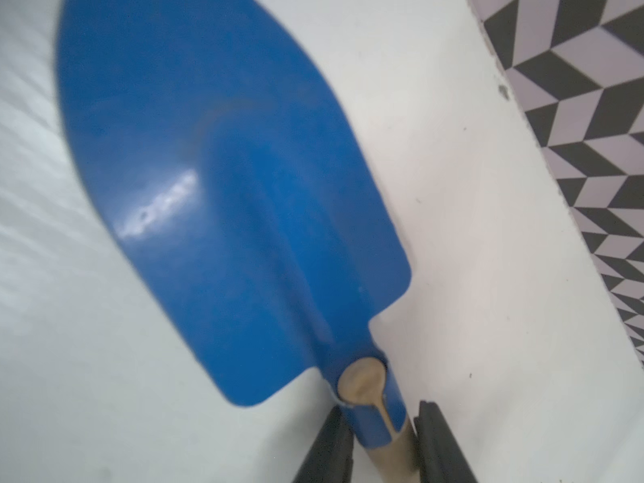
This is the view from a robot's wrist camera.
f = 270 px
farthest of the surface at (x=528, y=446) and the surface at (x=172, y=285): surface at (x=528, y=446)
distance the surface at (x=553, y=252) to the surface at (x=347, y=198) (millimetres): 126
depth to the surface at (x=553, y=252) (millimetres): 129
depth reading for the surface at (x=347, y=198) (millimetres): 84
